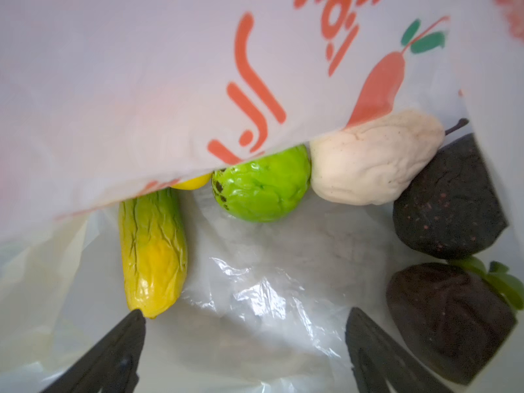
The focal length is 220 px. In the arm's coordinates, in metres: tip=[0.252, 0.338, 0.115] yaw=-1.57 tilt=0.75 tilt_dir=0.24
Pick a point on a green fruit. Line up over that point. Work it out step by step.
Green fruit: pixel (258, 189)
Where the gripper would land: (269, 289)
Error right in the image ~ 0.002 m
Error up in the image ~ 0.065 m
Image right, in the arm's axes = (cos(yaw), sin(yaw)) = (cos(-1.57), sin(-1.57)) = (0.001, -1.000)
Image up, in the arm's axes = (-sin(yaw), cos(yaw)) = (1.000, 0.001)
Move = error right * image right + error up * image up = 0.002 * (0.001, -1.000) + 0.065 * (1.000, 0.001) = (0.065, -0.002) m
Target = tip + move = (0.252, 0.338) + (0.065, -0.002) = (0.317, 0.336) m
Distance to move = sqrt(0.065**2 + (-0.002)**2) = 0.065 m
Already lined up (within 0.02 m)? 0.065 >= 0.02, so no
